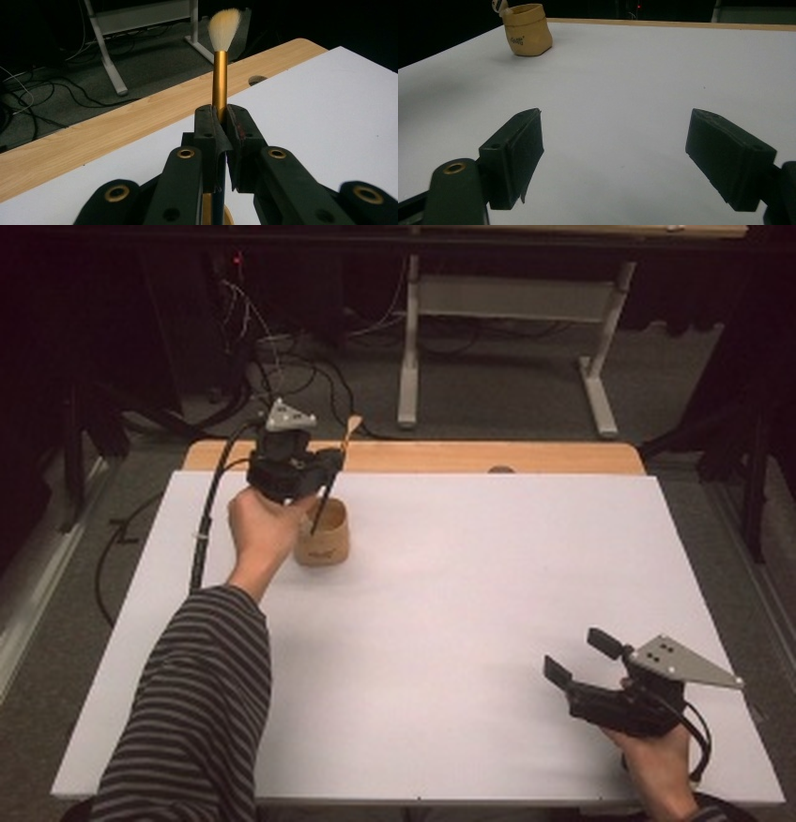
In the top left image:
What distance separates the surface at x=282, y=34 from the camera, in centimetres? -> 117.0
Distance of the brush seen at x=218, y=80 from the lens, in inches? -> 4.6
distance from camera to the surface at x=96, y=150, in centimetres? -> 31.1
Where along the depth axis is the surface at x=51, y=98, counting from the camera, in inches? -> 52.7
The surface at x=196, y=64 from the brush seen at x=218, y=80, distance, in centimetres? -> 156.7
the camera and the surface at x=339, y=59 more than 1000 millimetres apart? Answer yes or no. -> No.
